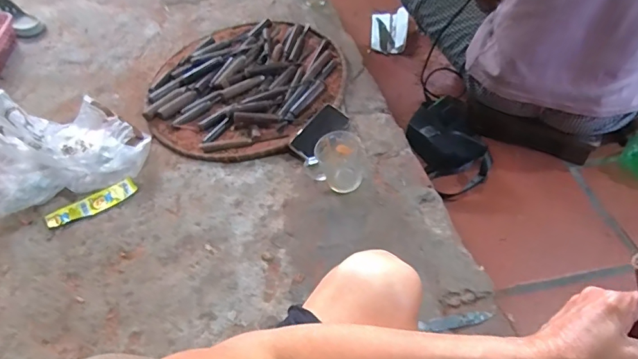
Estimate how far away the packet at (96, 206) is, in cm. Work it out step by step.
Edges: (47, 226), (136, 185)
True size: about 20.4 cm
Size in pixels = sqrt((136 - 47)^2 + (226 - 185)^2) = 98 px
Focal length: about 440 px
Distance from the camera = focal length * true size / size in pixels = 440 * 20.4 / 98 = 91.6 cm
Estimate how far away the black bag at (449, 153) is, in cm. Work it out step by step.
Edges: (425, 101), (471, 188)
True size: about 23.0 cm
Size in pixels = sqrt((471 - 425)^2 + (188 - 101)^2) = 98 px
Distance from the camera = focal length * true size / size in pixels = 440 * 23.0 / 98 = 103.3 cm
